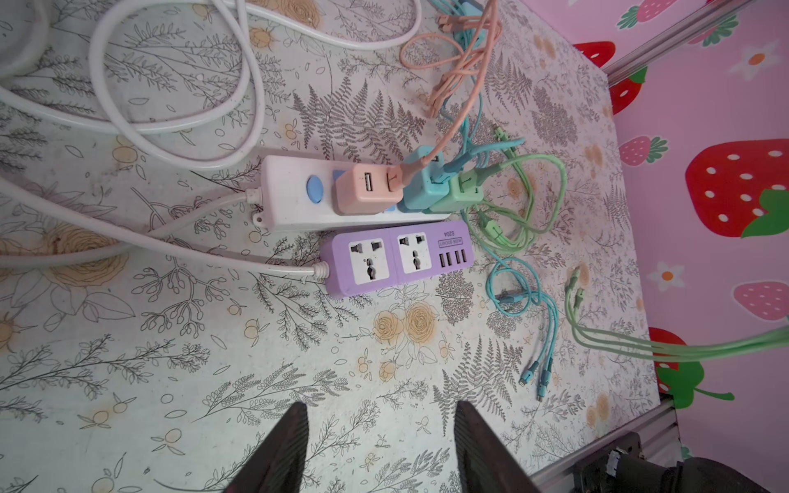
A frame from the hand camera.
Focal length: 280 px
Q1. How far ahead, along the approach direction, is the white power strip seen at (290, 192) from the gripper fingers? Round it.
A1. Measured along the approach axis, the fingertips are short of the white power strip seen at (290, 192) by 15 cm.

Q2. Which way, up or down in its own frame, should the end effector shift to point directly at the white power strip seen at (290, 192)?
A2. In the gripper's own frame, pointing straight at the white power strip seen at (290, 192) requires the gripper to move up.

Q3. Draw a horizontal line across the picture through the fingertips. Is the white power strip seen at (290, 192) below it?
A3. No.

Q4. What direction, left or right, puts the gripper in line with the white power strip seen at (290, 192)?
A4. Relative to the end effector, the white power strip seen at (290, 192) falls on the left.

